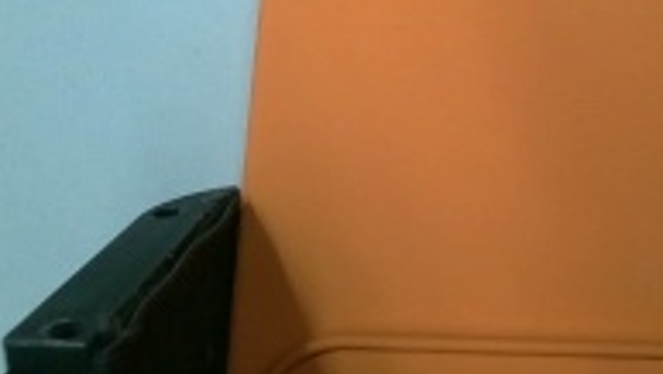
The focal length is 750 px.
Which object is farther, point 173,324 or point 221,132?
point 221,132

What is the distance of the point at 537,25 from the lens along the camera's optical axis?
0.270 ft

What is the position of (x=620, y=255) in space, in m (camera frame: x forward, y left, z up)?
(0.075, -0.030, -0.007)

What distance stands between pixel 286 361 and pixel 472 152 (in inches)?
1.16

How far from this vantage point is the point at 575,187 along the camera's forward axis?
0.078m

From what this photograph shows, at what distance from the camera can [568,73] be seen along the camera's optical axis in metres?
0.080

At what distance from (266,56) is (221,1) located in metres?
0.030

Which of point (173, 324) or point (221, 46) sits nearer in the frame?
point (173, 324)

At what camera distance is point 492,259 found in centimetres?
7.8

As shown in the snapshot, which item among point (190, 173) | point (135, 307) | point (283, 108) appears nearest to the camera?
point (135, 307)

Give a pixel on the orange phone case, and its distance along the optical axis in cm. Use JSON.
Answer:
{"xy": [534, 108], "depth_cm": 8.0}

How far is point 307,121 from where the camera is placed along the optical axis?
86 mm

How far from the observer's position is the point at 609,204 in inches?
3.01

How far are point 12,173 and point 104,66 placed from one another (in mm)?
20

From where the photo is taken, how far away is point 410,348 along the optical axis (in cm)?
7.7

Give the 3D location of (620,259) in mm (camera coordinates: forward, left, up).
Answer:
(75, -30, -8)

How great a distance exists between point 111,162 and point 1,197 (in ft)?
0.053

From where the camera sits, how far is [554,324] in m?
0.075
